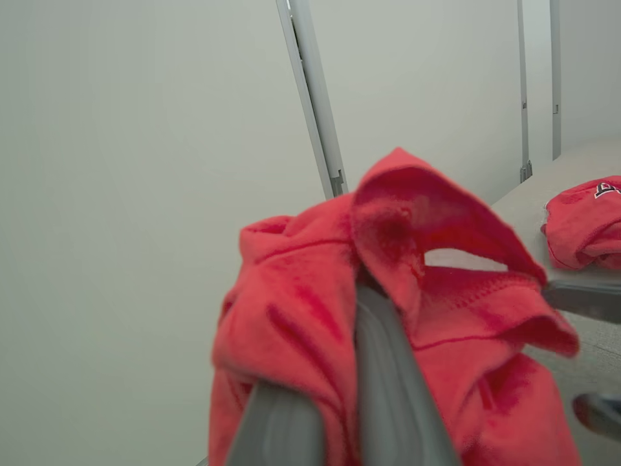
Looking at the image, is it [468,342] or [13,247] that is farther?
[13,247]

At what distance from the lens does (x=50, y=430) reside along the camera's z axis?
50.5cm

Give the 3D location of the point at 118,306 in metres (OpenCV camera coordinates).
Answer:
(-0.303, 0.117, 0.538)

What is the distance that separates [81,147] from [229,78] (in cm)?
26.1

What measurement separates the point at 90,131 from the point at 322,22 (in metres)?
0.494

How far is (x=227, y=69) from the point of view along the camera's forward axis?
57.4 cm

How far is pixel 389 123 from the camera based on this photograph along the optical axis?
833 mm

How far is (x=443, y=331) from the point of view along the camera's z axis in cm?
8.9

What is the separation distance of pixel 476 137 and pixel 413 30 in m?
0.490

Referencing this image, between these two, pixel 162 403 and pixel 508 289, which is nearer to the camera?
pixel 508 289

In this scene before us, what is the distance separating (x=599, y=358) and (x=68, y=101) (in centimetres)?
75.0

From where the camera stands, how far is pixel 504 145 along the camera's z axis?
1257mm

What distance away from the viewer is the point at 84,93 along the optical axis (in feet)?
1.539

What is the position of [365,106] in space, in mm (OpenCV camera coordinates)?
(141, -318, 773)

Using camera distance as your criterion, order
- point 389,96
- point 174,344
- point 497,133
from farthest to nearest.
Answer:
point 497,133 > point 389,96 > point 174,344

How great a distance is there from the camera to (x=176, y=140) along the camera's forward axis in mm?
548

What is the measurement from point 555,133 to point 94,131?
4.936 ft

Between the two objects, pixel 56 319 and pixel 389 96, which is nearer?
pixel 56 319

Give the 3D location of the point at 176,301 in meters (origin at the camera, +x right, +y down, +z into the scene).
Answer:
(-0.232, 0.120, 0.589)

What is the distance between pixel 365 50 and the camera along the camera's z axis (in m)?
0.742

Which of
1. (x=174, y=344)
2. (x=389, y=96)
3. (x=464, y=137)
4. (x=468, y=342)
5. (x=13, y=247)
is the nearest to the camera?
(x=468, y=342)

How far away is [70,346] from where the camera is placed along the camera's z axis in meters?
0.508

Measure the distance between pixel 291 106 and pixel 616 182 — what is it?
1.927 feet
